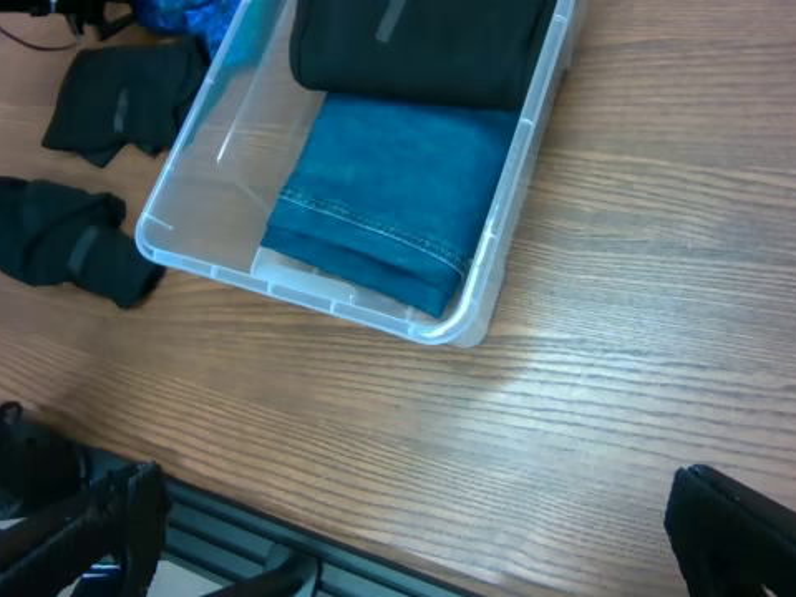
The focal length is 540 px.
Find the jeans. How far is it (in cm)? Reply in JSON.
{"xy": [378, 216], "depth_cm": 44.1}
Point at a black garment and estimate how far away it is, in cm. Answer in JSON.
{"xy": [43, 231], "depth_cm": 56.6}
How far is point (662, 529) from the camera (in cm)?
37.4
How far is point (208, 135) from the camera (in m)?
0.45
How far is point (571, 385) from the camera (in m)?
0.42
